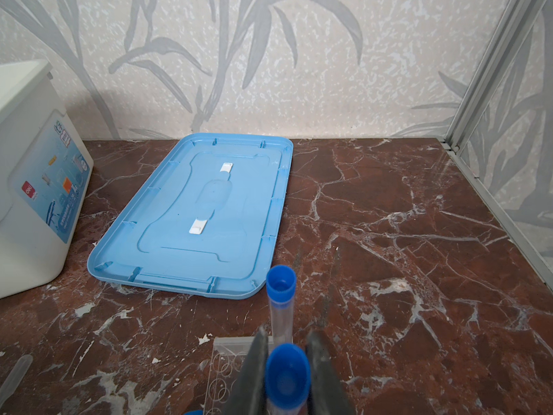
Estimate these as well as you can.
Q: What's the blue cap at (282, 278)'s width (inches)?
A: 0.6 inches
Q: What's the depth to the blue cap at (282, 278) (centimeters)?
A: 12.4 centimeters
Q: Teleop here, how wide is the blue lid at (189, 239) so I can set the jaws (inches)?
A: 9.8 inches
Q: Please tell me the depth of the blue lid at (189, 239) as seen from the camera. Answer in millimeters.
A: 340 millimeters
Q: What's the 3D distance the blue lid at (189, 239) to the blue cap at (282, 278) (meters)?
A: 0.255 meters
